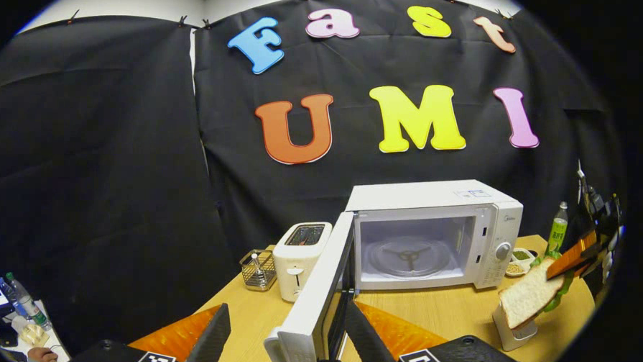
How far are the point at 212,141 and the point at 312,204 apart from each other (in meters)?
0.481

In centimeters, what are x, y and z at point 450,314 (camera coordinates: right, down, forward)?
(29.4, 30.4, 35.7)

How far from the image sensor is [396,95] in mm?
776

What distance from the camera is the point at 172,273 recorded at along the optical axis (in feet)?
2.169

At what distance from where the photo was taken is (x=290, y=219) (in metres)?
0.854

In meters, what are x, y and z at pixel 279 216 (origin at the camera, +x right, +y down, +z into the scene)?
(-0.162, 0.155, 0.856)

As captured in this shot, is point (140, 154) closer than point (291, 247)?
No

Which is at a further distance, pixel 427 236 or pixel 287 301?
pixel 427 236

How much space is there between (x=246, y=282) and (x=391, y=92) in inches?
33.96

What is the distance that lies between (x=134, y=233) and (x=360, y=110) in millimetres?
941

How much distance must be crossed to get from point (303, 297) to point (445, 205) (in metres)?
0.354

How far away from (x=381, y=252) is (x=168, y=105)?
92.5 centimetres

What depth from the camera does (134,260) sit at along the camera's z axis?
55.1 cm

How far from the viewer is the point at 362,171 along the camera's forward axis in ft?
2.688

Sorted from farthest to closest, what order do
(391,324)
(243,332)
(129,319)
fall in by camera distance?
(129,319)
(243,332)
(391,324)

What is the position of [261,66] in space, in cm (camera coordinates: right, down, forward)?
(-22.2, -54.2, 81.5)

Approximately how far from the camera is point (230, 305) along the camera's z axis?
457mm

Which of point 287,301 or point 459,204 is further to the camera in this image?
point 287,301

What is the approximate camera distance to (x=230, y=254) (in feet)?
2.862

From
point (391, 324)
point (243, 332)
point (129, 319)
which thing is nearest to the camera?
point (391, 324)

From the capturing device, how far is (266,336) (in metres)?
0.353

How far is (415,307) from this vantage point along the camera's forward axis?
40.4 centimetres

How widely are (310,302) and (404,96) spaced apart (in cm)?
83.1
